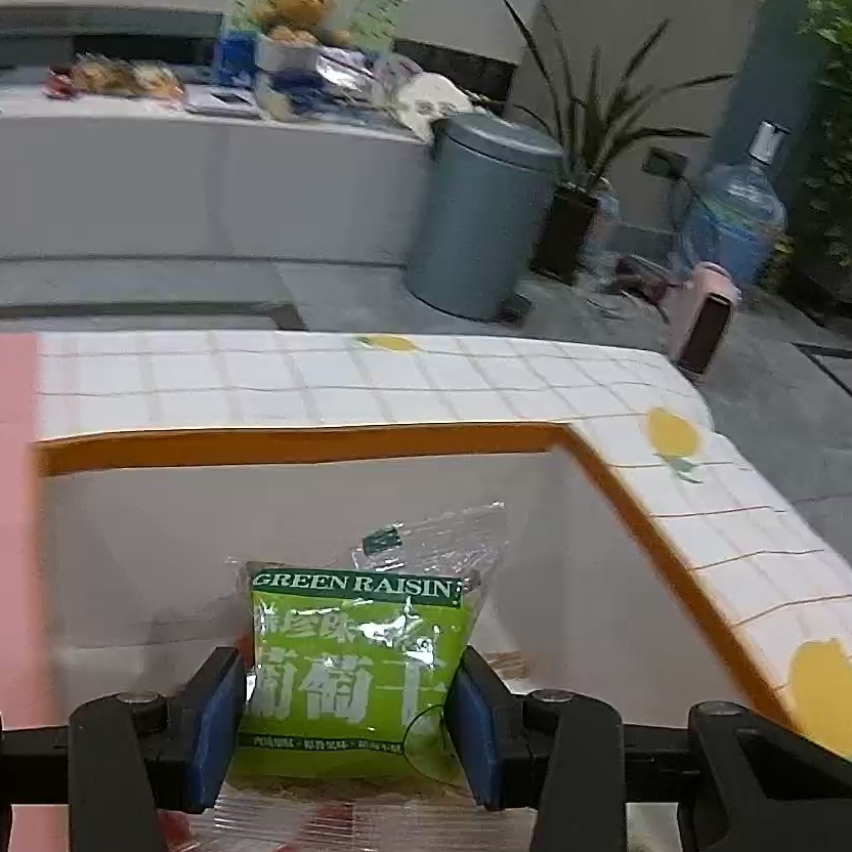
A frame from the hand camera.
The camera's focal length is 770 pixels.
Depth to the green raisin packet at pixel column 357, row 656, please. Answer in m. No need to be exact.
0.13
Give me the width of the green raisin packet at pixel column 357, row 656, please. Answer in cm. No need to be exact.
4
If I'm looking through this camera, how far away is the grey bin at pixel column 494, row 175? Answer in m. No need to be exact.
1.34
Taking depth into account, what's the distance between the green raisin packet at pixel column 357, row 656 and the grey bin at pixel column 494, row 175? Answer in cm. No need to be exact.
137
